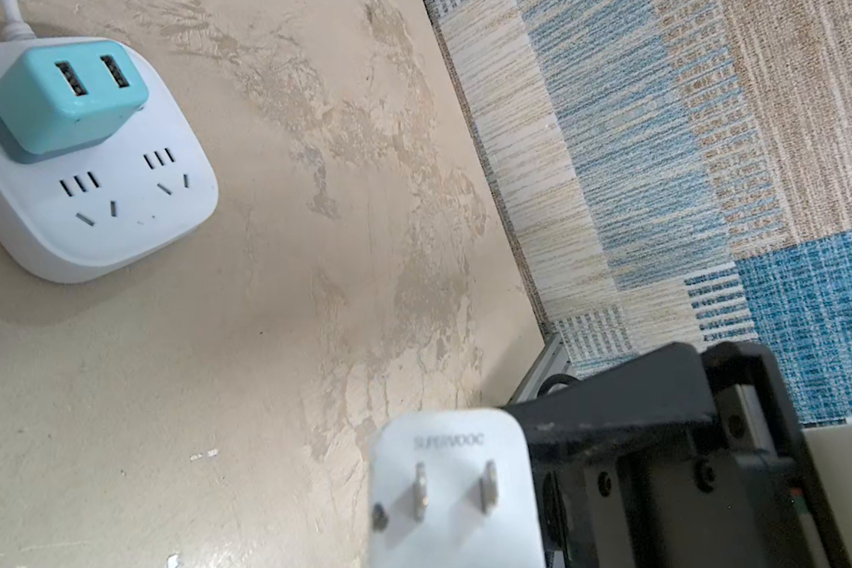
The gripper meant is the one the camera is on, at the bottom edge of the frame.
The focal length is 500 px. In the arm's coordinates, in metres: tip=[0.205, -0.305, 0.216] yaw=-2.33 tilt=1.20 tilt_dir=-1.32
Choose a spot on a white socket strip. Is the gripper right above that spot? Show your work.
White socket strip: at (73, 211)
Where the gripper would land: (448, 563)
Error right in the image ≈ -0.031 m
Error up in the image ≈ 0.123 m
Image right, in the arm's axes = (cos(yaw), sin(yaw)) = (cos(-2.33), sin(-2.33)) = (-0.688, -0.725)
Image up, in the arm's axes = (-sin(yaw), cos(yaw)) = (0.725, -0.688)
Move = error right × image right + error up × image up = -0.031 × (-0.688, -0.725) + 0.123 × (0.725, -0.688) = (0.111, -0.062) m
Target = tip + move = (0.205, -0.305) + (0.111, -0.062) = (0.316, -0.367) m
Length of the move = √(0.111² + (-0.062)²) = 0.127 m
Lined up (within 0.02 m)? 0.127 ≥ 0.02, so no
